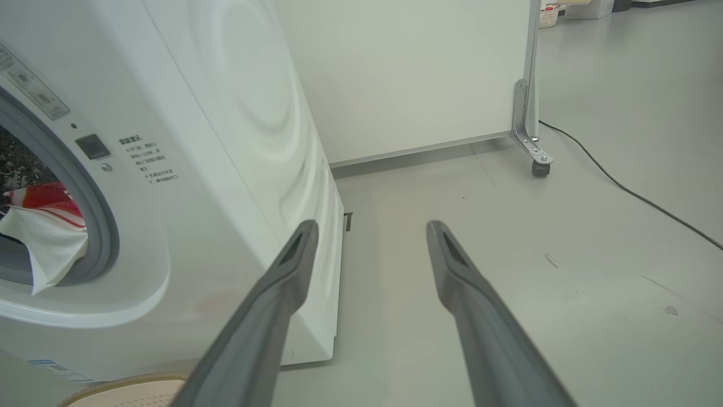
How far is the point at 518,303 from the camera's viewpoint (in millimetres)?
492

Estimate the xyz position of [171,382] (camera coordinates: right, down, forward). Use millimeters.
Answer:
(-267, 253, 376)

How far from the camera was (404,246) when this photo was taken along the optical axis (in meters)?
0.66

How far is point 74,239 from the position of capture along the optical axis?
302mm

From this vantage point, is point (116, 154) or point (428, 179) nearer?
point (116, 154)

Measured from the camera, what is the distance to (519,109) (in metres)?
0.79

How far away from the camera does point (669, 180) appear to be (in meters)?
0.62

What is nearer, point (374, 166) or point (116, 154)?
point (116, 154)

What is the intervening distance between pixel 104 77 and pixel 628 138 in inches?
44.37

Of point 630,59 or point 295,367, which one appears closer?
point 295,367

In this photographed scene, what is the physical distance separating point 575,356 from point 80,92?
648 mm

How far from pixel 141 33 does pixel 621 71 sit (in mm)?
1630

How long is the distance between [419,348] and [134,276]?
1.418ft

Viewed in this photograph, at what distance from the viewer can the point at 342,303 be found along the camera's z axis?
0.57m

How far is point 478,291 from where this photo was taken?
0.07m

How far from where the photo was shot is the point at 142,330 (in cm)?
37.9

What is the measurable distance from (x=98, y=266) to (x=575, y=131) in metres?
1.18

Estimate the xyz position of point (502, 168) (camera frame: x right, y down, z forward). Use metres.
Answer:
(0.410, -0.099, 0.806)

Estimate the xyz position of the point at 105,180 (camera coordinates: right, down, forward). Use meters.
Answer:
(-0.240, -0.020, 0.252)

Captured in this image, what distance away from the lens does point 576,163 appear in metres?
0.75

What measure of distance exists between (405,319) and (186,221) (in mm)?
406

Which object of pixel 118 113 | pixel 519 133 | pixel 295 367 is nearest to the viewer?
pixel 118 113

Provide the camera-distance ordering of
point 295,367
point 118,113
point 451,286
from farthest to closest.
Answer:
point 295,367 → point 118,113 → point 451,286
